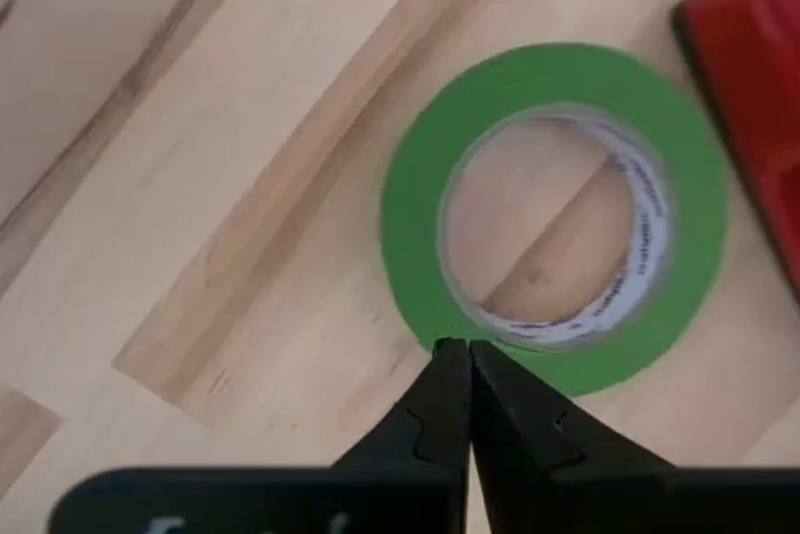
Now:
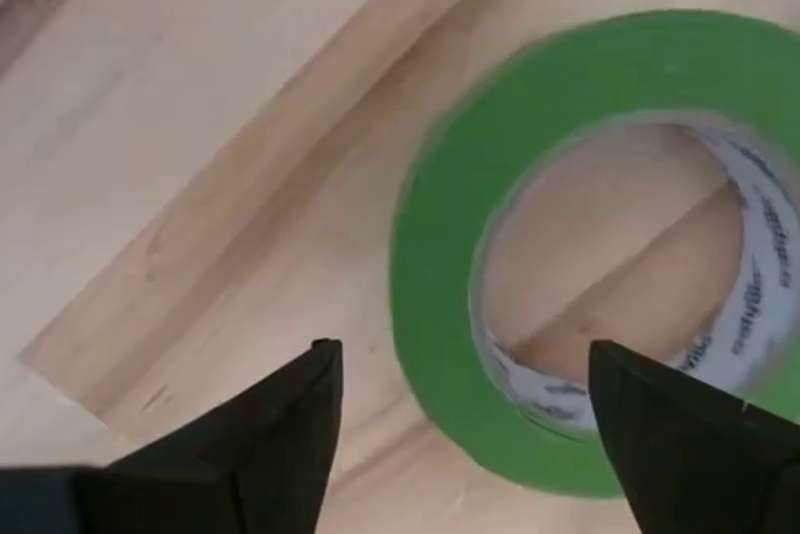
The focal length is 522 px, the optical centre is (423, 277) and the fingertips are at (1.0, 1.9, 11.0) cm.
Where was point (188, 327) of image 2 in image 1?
[238, 320]
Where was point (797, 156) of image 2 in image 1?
[635, 123]
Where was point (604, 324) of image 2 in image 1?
[547, 272]
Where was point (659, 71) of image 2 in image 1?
[533, 82]
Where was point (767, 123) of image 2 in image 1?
[609, 105]
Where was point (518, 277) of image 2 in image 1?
[476, 246]
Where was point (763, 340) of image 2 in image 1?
[654, 258]
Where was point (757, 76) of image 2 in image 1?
[594, 77]
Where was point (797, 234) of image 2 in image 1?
[654, 176]
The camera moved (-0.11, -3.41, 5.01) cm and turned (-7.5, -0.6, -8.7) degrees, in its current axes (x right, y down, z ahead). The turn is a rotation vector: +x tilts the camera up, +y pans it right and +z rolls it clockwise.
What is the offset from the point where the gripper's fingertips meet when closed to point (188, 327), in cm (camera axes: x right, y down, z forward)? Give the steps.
In image 1: (238, 320)
Lens distortion: small
With the camera's turn undone = (238, 320) rotated by (7.5, 0.6, 8.7) degrees = (245, 224)
Parallax in y = 224 - 327 = -103 px
Pixels from centre = 224 - 277 = -53 px
Depth = (focal length * move down - pixels from centre * move ahead) / parallax = (522 * (-3.41) - (-53) * 5.01) / (-103) = (-1780.02 - (-265.53)) / (-103) = -1514.49 / (-103) = 14.7 cm
Right of the camera = (x - centre x) * depth / focal length = (188 - 423) * 14.7 / 522 = -6.6 cm
Down from the camera = (y - centre y) * depth / focal length = (327 - 277) * 14.7 / 522 = 1.4 cm
Offset = (right, down, depth) - fingertips = (-6.6, 1.4, 14.7) - (1.0, 1.9, 11.0) = (-7.6, -0.5, 3.7) cm
Between the fingers? no
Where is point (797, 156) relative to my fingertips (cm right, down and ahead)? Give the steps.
In image 1: (635, 123)
Lens distortion: small
With the camera's turn undone = (635, 123) rotated by (7.5, 0.6, 8.7) degrees = (678, 81)
Parallax in x = 678 - 797 = -119 px
Pixels from centre = 678 - 423 = 255 px
Depth = (focal length * move right - pixels from centre * move ahead) / parallax = (522 * (-0.11) - 255 * 5.01) / (-119) = (-57.42 - 1277.55) / (-119) = -1334.97 / (-119) = 11.2 cm
Right of the camera = (x - centre x) * depth / focal length = (797 - 423) * 11.2 / 522 = 8.0 cm
Down from the camera = (y - centre y) * depth / focal length = (156 - 277) * 11.2 / 522 = -2.6 cm
Offset = (right, down, depth) - fingertips = (8.0, -2.6, 11.2) - (1.0, 1.9, 11.0) = (7.0, -4.5, 0.2) cm
Between the fingers? no
